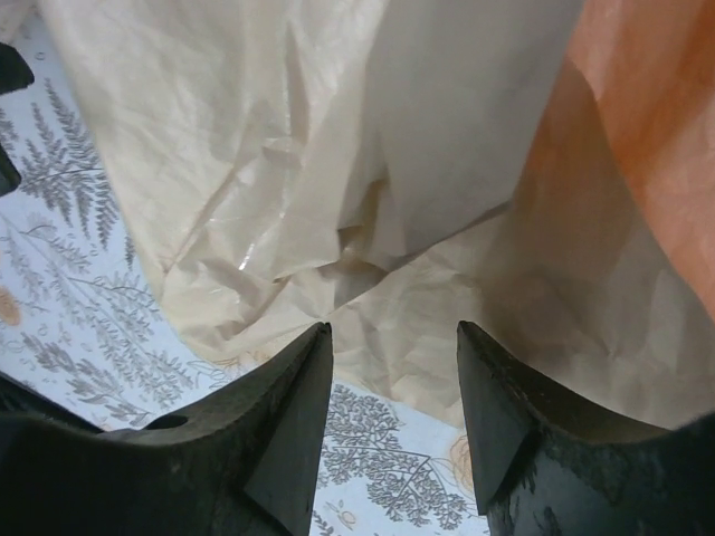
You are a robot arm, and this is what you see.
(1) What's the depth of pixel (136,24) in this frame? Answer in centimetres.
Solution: 13.3 centimetres
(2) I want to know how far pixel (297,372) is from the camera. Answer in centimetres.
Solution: 10.2 centimetres
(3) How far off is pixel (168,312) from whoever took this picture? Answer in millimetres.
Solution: 180 millimetres
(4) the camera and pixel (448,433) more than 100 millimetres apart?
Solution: Yes
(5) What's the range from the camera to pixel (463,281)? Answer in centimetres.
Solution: 16.8 centimetres
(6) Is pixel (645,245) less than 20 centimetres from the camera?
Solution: Yes
